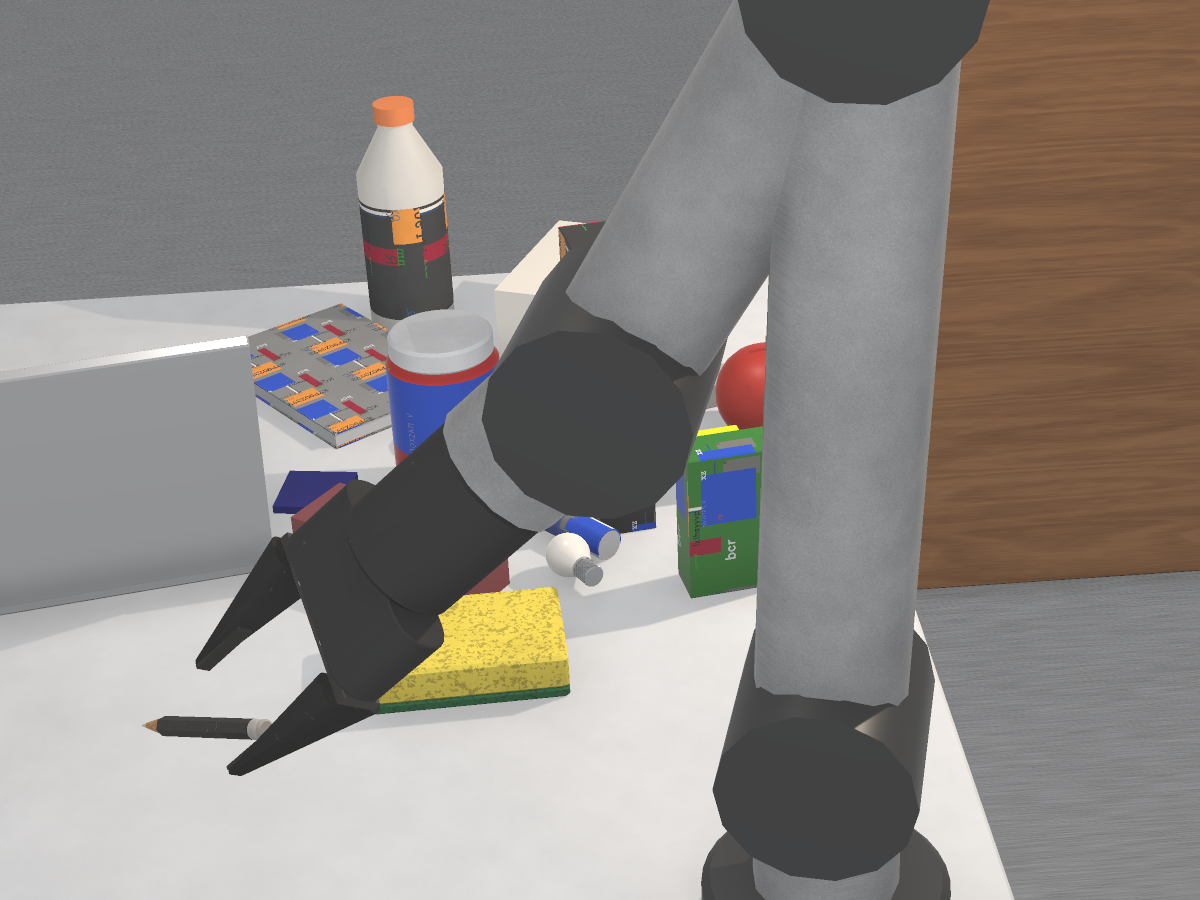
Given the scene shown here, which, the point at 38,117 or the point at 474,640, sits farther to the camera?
the point at 38,117

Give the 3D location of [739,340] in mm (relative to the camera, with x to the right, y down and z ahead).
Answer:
(105, -82, 1537)

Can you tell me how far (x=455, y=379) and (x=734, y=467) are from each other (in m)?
0.197

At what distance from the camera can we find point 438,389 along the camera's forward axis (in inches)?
50.53

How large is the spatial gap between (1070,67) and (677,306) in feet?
5.547

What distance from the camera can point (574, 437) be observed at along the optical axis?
33.49 inches

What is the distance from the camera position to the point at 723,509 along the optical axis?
47.67 inches

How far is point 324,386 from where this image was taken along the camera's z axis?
1474 mm

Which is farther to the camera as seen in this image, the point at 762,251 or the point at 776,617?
the point at 776,617

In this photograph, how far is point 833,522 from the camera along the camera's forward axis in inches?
32.72

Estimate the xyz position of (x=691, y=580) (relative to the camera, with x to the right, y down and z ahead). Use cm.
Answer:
(5.5, 7.8, 123.0)

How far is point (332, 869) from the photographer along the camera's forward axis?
3.401 feet

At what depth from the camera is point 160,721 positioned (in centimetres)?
101.7

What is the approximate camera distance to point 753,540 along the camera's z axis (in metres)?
1.226

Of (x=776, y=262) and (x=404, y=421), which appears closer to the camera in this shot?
(x=776, y=262)

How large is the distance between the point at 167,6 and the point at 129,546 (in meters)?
4.198

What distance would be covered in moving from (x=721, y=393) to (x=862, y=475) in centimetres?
56.2
